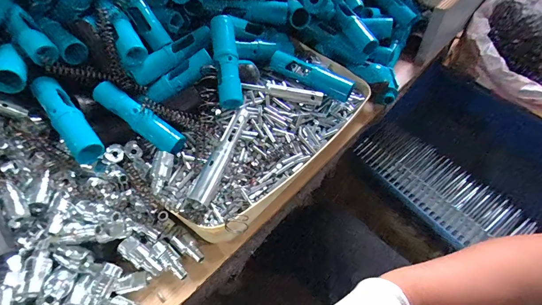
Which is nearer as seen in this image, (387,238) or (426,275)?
(426,275)

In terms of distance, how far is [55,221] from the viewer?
1.041ft

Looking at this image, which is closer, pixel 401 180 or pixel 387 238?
pixel 401 180

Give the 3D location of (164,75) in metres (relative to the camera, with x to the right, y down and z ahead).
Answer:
(-0.143, -0.103, 0.417)

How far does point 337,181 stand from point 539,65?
70.2 centimetres

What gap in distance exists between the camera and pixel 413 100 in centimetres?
81.6

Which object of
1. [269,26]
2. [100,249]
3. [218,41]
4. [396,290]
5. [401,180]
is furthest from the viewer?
[401,180]

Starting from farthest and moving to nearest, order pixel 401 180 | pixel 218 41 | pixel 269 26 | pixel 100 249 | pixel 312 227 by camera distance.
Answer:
1. pixel 312 227
2. pixel 401 180
3. pixel 269 26
4. pixel 218 41
5. pixel 100 249

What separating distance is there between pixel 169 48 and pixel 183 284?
29.8 centimetres

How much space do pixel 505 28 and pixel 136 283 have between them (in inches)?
55.78

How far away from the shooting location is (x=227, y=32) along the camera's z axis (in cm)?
42.2

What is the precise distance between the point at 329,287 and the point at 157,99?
0.645m

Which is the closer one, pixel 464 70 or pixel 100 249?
pixel 100 249

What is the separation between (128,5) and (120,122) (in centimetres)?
15.8

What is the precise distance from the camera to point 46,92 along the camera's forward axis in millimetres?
374

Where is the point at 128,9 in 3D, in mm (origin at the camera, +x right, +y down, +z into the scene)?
(-192, -192, 421)

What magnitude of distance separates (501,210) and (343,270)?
14.93 inches

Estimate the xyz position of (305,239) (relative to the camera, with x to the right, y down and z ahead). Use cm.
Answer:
(8.8, 22.1, 79.9)

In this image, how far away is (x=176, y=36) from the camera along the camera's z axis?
0.451 meters

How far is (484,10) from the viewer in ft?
2.737

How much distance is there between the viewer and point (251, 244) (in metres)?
0.377

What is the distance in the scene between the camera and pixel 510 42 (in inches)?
42.16

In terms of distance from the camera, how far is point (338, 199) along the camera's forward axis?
826 millimetres
